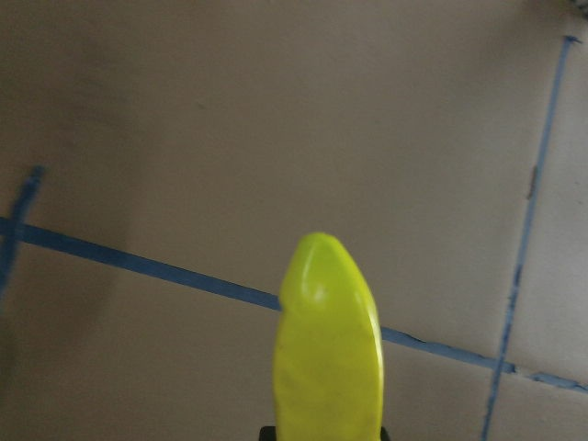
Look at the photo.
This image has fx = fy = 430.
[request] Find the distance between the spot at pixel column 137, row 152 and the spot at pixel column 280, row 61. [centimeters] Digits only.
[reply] 11.4
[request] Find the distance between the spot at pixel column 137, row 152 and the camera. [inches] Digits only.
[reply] 10.1
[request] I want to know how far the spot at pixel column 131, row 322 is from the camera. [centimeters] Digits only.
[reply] 25.5
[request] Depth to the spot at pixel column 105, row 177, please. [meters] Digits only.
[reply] 0.251
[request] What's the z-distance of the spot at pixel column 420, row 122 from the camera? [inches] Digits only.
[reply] 13.1
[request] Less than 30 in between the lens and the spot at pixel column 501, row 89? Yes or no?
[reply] Yes
